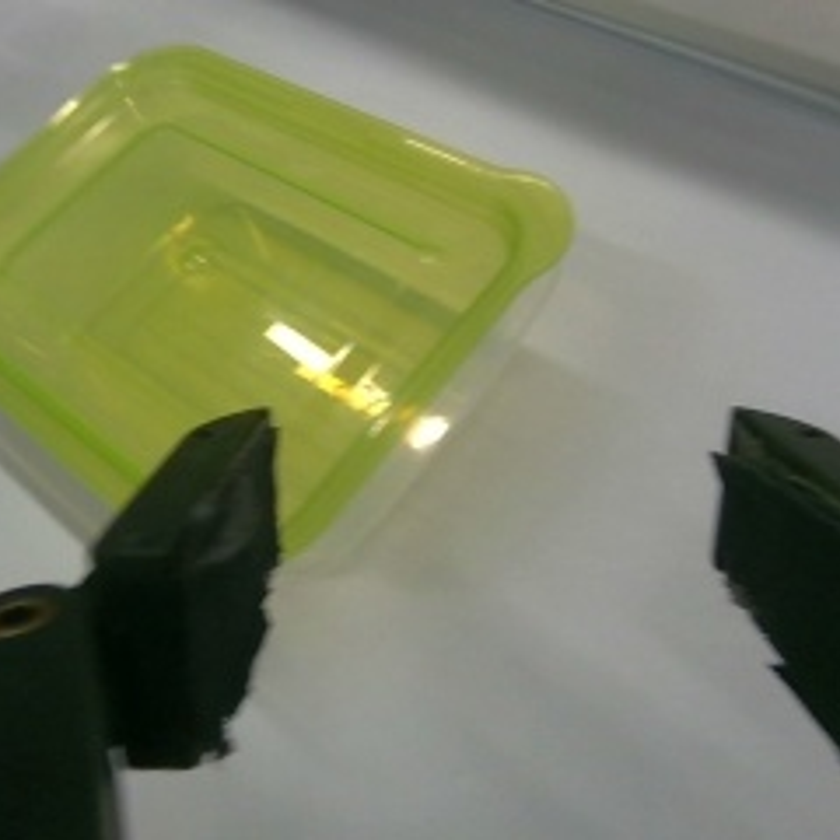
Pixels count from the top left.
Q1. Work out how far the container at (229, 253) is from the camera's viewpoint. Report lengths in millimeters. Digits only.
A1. 231

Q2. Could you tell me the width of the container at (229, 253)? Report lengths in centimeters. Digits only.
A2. 13.9

